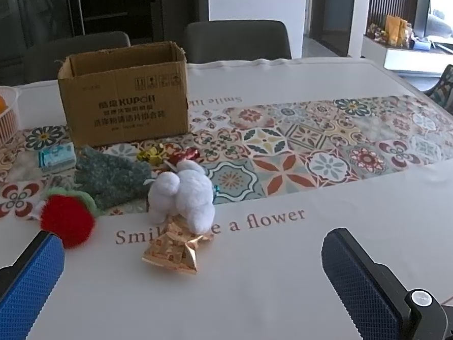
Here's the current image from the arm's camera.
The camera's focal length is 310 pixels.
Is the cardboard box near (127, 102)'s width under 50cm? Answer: yep
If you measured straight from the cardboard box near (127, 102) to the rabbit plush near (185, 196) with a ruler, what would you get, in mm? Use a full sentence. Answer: The segment joining the cardboard box near (127, 102) and the rabbit plush near (185, 196) has a length of 229mm.
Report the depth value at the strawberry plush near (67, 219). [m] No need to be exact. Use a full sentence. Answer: Seen from the camera, the strawberry plush near (67, 219) lies at a depth of 0.38m.
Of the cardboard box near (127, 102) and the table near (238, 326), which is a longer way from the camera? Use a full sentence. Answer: When the cardboard box near (127, 102) and the table near (238, 326) are compared by camera distance, the farther is the cardboard box.
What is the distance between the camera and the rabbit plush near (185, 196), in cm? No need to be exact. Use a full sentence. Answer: Relative to the camera, the rabbit plush near (185, 196) sits at a depth of 41cm.
